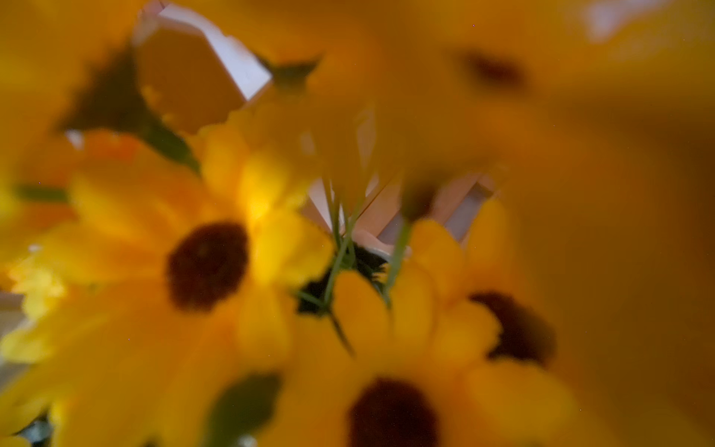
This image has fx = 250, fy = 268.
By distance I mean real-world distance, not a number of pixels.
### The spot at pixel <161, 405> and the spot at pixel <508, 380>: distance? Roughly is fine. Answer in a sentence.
They're about 2 inches apart.

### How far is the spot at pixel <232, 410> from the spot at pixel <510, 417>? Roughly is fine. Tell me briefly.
Straight line: 2 inches.

